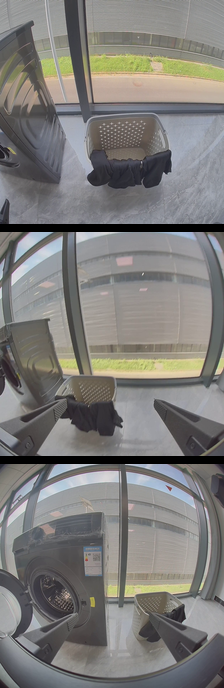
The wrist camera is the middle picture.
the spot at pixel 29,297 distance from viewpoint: 1.009 m.
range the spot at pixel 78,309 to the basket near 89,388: 0.763 m.
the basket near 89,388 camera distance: 0.715 m.
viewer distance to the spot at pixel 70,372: 1.238 m.
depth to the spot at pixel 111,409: 0.415 m.
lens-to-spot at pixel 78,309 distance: 0.900 m.
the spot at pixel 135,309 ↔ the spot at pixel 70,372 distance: 1.174 m.
